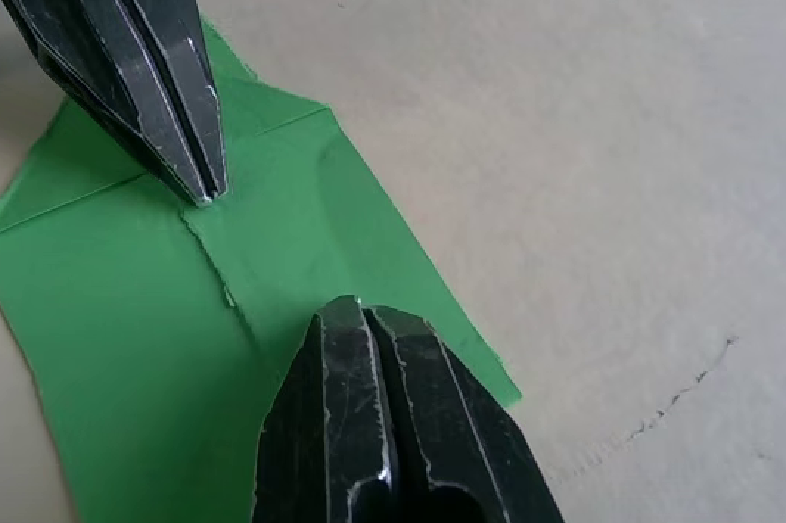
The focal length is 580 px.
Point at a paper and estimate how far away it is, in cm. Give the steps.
Pixel: (160, 313)
Edges: (39, 393), (385, 198)
Size in pixels = sqrt((385 - 39)^2 + (393 - 198)^2) = 397 px
Physical size ≈ 7.3 cm
Distance from the camera = focal length * physical size / size in pixels = 580 * 7.3 / 397 = 10.7 cm
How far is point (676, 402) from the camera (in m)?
0.10
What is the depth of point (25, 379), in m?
0.10
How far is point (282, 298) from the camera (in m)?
0.11
